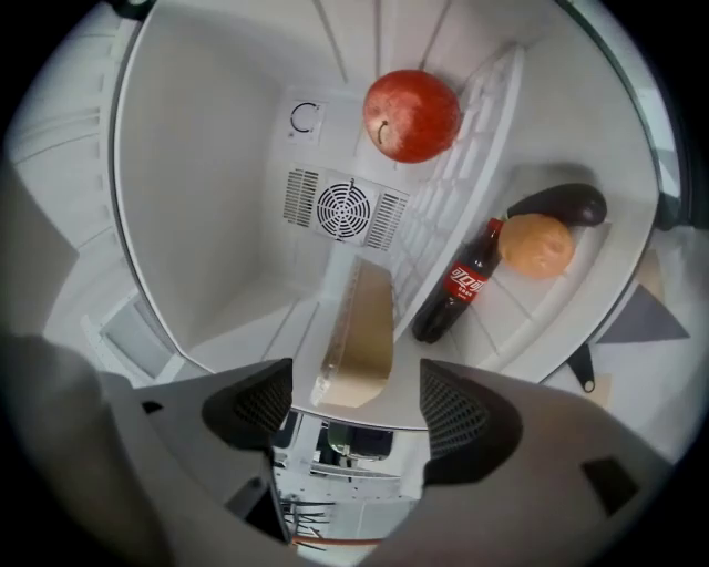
1. Which of the spot at 359,154 or the cola bottle near 453,290 is the shorter distance from the camera?
the spot at 359,154
2. Estimate depth: the spot at 464,325.
about 25.4 centimeters
3. What's the camera's distance to the spot at 453,137?
about 9.7 centimeters
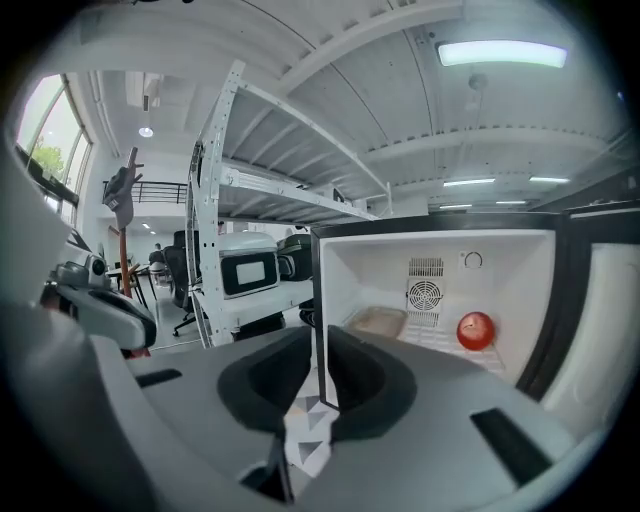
4. Which of the spot at 329,253 or the spot at 214,194 is the shorter distance from the camera?
the spot at 329,253
5. Estimate depth: the spot at 315,254.
about 29.0 centimeters
6. What's the camera's distance to the spot at 290,168?
about 114.1 centimeters
